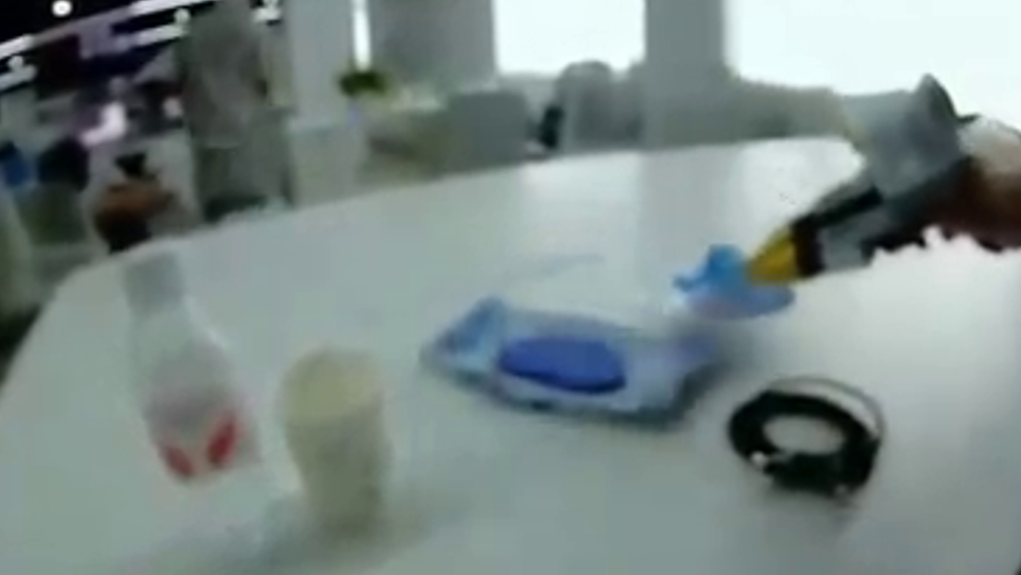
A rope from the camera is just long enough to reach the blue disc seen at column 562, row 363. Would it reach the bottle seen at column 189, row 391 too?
yes

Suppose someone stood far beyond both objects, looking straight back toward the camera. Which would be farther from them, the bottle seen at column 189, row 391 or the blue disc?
the bottle

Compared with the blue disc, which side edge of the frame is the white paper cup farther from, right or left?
right

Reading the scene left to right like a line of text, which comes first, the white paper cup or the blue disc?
the white paper cup

